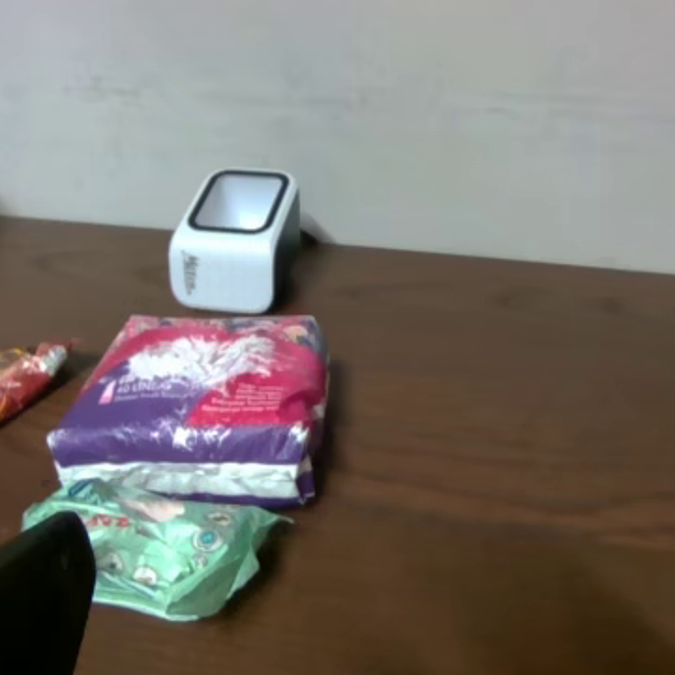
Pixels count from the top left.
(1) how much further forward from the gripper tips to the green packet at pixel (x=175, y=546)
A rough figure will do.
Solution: About 5 inches, forward only.
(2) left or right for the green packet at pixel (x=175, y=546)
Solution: I'd say left.
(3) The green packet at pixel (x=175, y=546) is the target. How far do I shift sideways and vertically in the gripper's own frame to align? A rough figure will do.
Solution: Move 3 inches to the left and 5 inches down.
